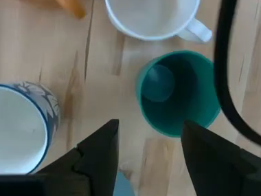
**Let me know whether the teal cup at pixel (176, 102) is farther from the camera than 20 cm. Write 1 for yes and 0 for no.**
1

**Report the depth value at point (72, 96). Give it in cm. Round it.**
29

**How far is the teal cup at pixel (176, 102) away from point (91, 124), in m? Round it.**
0.11

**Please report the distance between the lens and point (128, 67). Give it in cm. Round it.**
29

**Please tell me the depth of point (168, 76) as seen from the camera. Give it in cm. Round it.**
29

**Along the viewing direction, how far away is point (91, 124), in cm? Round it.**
29

